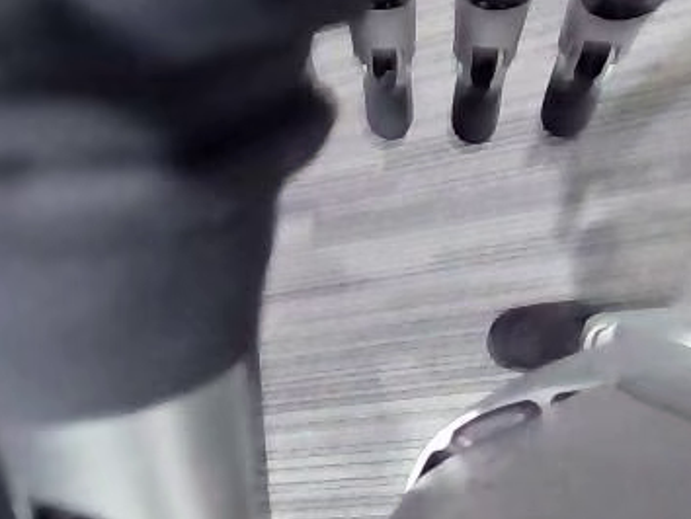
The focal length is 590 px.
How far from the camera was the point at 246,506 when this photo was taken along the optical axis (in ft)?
0.274

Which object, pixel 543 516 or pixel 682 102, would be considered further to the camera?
pixel 682 102

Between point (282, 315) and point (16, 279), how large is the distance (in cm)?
63.2

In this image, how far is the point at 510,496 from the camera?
122mm

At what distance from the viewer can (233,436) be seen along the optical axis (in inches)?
3.05

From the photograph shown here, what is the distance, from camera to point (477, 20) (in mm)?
125

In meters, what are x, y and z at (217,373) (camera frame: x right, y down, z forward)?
(-0.015, 0.014, 0.073)

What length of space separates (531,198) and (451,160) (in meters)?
0.095

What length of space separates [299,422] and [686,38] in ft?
1.871

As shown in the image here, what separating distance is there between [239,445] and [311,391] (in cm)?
60.3

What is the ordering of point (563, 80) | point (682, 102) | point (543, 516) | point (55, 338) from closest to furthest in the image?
point (55, 338), point (543, 516), point (563, 80), point (682, 102)

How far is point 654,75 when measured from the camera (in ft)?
1.845

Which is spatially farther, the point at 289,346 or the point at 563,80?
the point at 289,346

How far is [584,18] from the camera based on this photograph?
0.121 metres

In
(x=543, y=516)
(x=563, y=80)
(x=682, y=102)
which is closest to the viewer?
(x=543, y=516)

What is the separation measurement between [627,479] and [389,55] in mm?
106

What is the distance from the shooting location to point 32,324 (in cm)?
6.4

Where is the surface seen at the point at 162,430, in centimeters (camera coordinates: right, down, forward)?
(-2.1, 2.0, 7.1)

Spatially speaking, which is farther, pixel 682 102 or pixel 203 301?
pixel 682 102

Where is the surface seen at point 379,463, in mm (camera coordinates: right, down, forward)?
(37, 216, 633)

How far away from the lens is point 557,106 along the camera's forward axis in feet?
0.559

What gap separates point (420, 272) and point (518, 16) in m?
0.513

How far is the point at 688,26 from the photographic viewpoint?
555 millimetres
